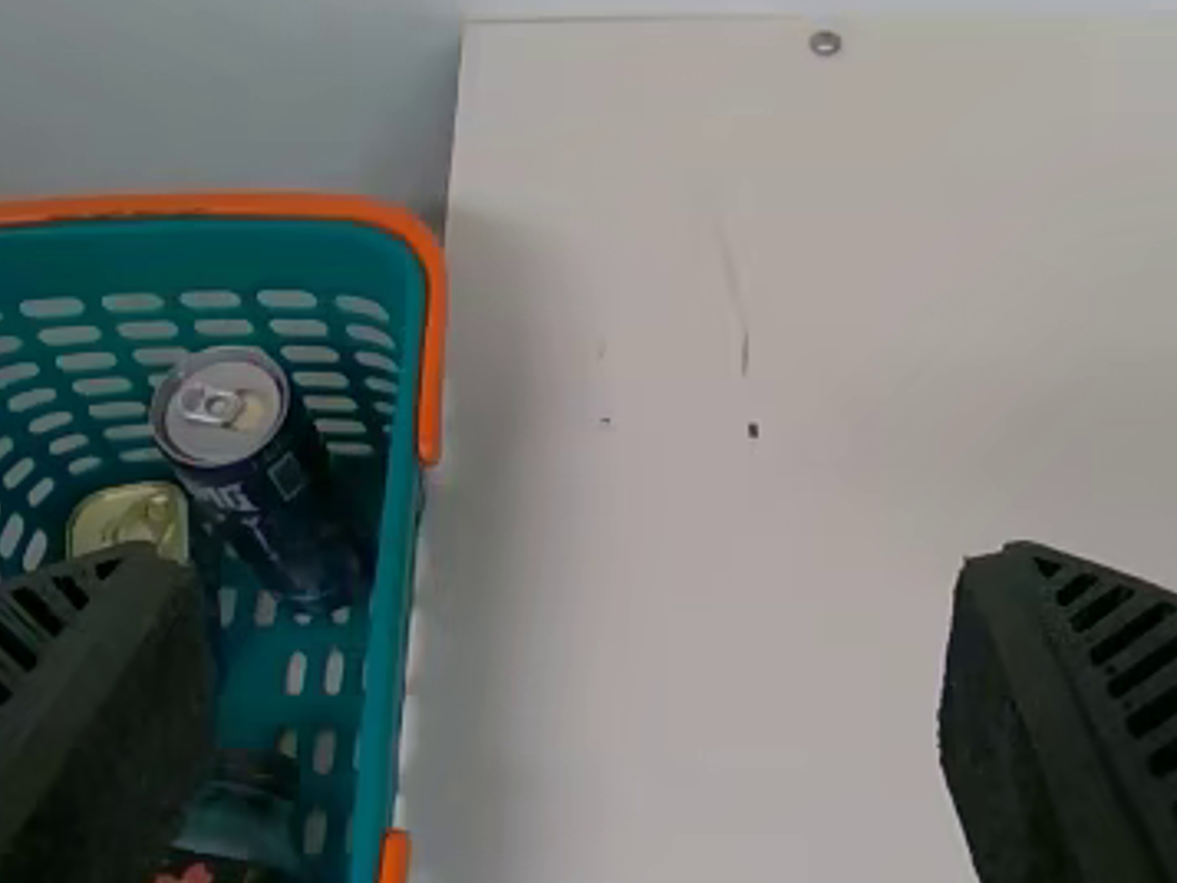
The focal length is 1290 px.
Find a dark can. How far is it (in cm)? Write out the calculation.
Pixel: (242, 443)
Endpoints: (205, 515), (323, 451)
Size in pixels = √((323 − 205)² + (515 − 451)²) = 134 px
Physical size ≈ 5.3 cm
Depth = focal length × physical size ÷ size in pixels = 1290 × 5.3 ÷ 134 = 51.0 cm
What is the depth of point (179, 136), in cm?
66.6
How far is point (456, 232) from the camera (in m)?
0.555
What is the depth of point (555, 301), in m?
0.537
